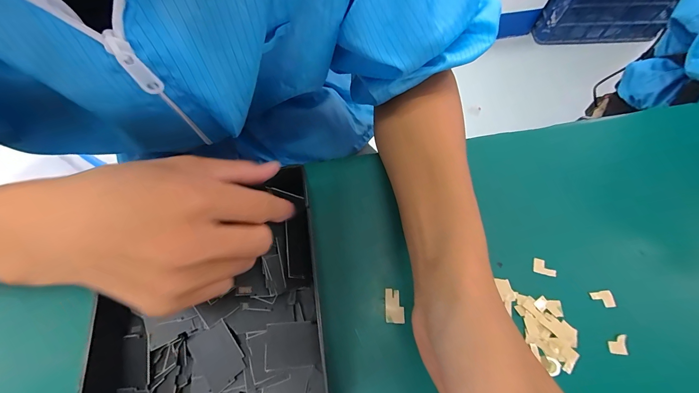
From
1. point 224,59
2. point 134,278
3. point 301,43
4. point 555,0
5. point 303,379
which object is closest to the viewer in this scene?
point 134,278

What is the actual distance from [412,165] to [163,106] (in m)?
0.182

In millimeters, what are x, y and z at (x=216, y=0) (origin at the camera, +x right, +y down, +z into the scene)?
(-74, -109, 165)

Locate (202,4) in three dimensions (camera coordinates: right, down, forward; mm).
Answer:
(-81, -105, 161)

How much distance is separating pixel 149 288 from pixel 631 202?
2.355ft

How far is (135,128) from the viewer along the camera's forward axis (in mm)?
210

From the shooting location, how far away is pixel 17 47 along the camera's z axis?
5.91 inches

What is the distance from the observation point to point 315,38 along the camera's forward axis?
8.84 inches

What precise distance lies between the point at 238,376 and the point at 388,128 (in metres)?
0.235

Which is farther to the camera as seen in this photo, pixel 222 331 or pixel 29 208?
pixel 222 331

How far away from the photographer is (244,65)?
19.8cm

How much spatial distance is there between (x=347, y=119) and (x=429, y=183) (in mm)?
200

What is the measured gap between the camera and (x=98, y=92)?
0.571 feet

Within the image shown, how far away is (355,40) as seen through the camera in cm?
22.2

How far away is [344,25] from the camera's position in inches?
8.72

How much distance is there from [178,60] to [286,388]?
223 millimetres

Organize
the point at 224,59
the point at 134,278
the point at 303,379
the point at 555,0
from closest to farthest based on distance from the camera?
the point at 134,278 → the point at 224,59 → the point at 303,379 → the point at 555,0

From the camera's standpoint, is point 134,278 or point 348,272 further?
point 348,272

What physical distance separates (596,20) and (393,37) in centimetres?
155.7

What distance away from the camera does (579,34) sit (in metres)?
1.343

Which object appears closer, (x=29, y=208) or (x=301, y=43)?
(x=29, y=208)

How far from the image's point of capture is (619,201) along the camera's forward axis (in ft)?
1.798

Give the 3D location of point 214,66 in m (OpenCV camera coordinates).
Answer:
(-0.085, -0.082, 0.186)
